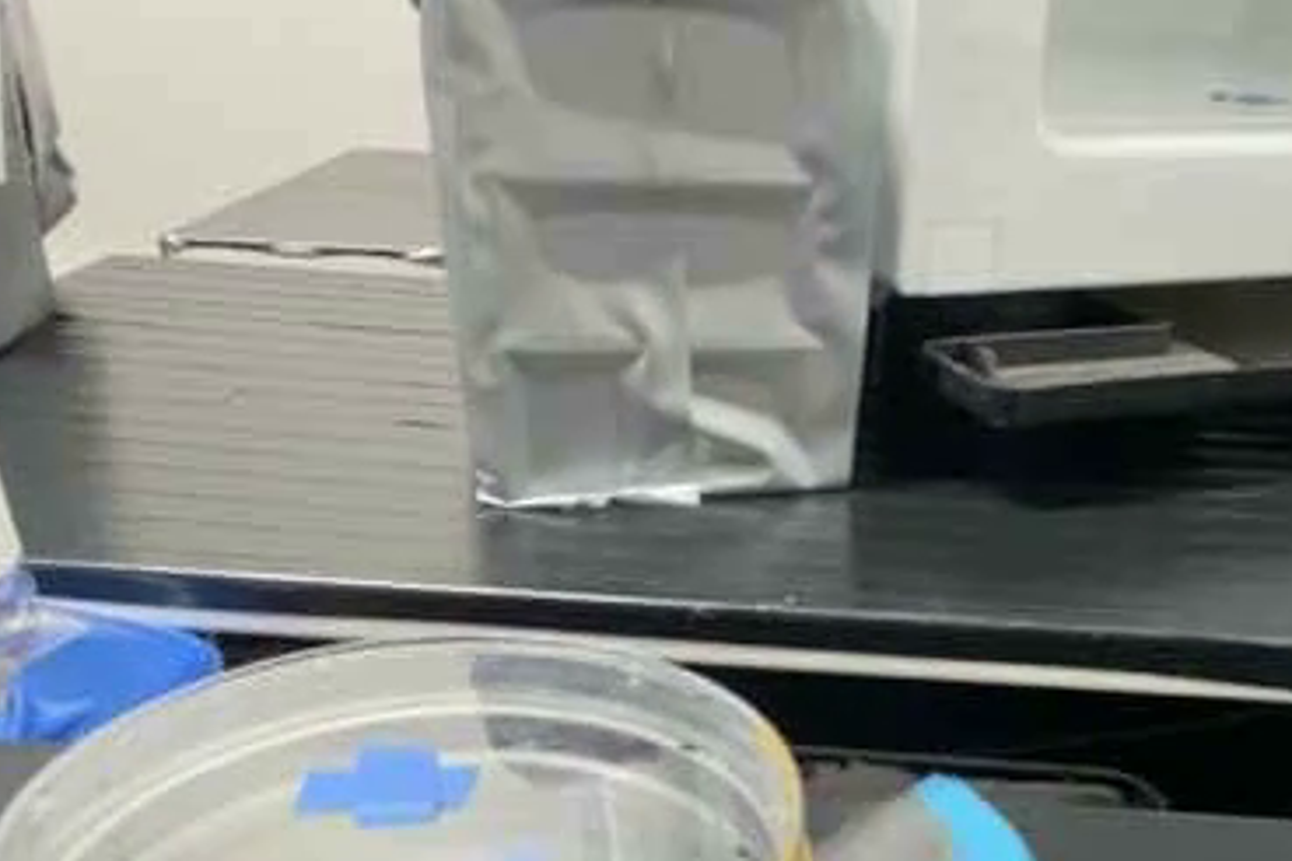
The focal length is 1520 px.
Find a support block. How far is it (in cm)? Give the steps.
Pixel: (646, 211)
Endpoints: (442, 217), (885, 183)
Size in the image = √((885 − 442)² + (217 − 183)²) = 444 px
True size ≈ 9.4 cm
Depth = focal length × true size / size in the image = 1520 × 9.4 / 444 = 32.2 cm
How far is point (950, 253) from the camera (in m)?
0.361
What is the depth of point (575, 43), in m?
0.305
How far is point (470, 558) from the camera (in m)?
0.320
